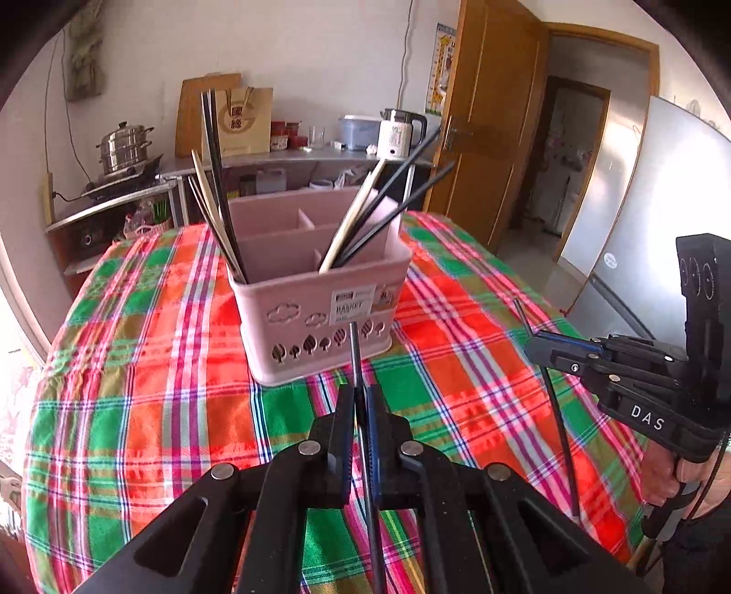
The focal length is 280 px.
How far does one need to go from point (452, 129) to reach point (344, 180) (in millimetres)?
624

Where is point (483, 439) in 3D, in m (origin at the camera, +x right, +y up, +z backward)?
(0.110, -0.109, -0.222)

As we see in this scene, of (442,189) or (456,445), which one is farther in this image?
(442,189)

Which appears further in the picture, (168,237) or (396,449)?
(168,237)

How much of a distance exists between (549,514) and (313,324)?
8.02 inches

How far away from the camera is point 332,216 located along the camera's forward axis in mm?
262

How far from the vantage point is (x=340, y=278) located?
8.00 inches

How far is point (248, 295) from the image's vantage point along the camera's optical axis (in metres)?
0.18

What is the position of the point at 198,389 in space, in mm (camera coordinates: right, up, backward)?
(-151, -64, -220)

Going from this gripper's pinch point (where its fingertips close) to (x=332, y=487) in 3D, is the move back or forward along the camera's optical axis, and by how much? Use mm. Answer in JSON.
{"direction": "back", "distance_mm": 63}

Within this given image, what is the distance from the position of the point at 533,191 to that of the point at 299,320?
3.67 meters

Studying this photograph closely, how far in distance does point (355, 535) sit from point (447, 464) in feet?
0.47

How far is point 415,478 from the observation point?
0.07 metres

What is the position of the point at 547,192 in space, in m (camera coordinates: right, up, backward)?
(2.419, 1.673, -2.818)

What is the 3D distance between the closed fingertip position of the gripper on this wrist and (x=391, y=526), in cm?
12.1

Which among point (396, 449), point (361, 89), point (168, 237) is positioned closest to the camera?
point (396, 449)

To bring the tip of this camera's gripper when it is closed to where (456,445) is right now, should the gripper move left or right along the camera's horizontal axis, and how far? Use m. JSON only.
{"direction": "right", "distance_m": 0.082}

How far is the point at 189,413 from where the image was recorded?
202mm

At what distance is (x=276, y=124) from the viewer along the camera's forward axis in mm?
1118

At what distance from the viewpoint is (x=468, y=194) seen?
1.40 meters

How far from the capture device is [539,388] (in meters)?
0.27

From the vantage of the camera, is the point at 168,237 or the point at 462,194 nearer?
the point at 168,237

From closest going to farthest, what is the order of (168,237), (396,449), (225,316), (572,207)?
(396,449), (225,316), (168,237), (572,207)

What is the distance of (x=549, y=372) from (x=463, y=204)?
138.9 cm

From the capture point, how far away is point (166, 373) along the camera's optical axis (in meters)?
0.22

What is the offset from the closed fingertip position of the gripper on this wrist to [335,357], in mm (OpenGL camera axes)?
(-25, -2, -135)

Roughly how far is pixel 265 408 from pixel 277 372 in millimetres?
36
